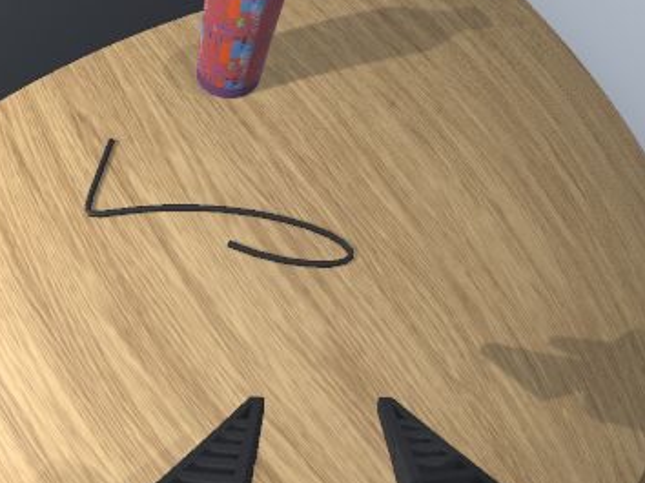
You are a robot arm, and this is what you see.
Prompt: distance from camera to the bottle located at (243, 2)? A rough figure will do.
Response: 27 cm or so.

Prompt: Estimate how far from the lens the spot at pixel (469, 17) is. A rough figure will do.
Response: Somewhere near 58 cm.

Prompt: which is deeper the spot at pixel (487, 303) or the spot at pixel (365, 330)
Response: The spot at pixel (487, 303) is further away.

